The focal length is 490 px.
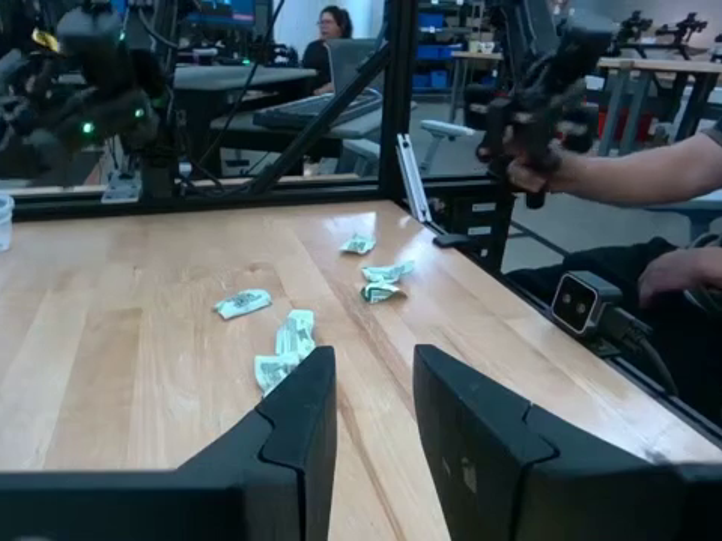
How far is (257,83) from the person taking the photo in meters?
1.194

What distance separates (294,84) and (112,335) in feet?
3.615

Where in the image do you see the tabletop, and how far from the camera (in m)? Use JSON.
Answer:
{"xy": [112, 361], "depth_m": 0.372}

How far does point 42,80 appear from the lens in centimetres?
46.2

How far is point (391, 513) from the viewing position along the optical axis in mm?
268

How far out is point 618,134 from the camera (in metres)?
3.679

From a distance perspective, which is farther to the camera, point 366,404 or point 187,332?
point 187,332

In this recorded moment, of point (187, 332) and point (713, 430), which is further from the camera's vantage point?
point (187, 332)

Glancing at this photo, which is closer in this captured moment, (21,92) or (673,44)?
(21,92)

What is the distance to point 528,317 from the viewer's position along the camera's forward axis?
1.576 feet

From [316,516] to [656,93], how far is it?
4.175 meters

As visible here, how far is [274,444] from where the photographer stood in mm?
63

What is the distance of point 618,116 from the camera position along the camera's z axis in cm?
365.1

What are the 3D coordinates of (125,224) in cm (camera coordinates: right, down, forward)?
(-32.3, -6.3, 64.5)

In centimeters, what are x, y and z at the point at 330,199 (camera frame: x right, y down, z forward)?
(-5.1, -11.3, 77.8)

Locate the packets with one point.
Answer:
[282,362]

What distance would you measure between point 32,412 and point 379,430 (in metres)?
0.239

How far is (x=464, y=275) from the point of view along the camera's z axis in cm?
56.0

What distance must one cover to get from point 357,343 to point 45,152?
0.365 meters
